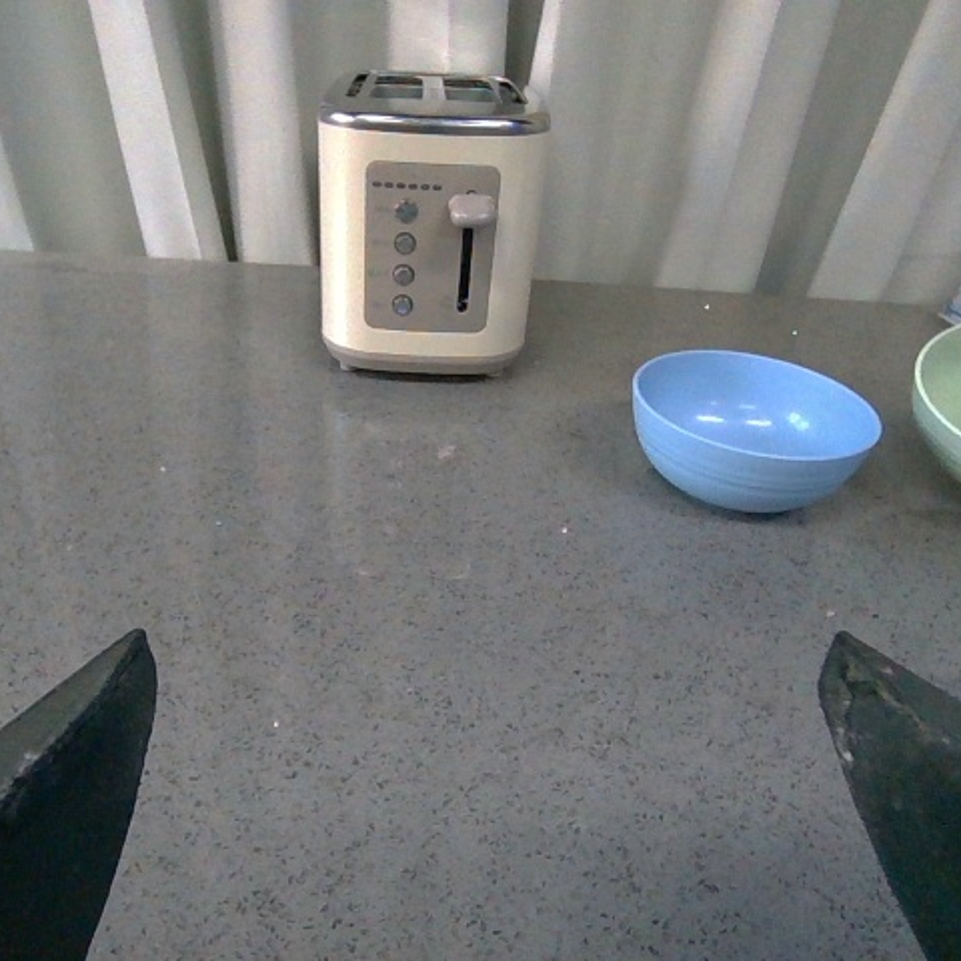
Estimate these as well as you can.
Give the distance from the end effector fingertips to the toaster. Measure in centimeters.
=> Approximately 44.7 cm.
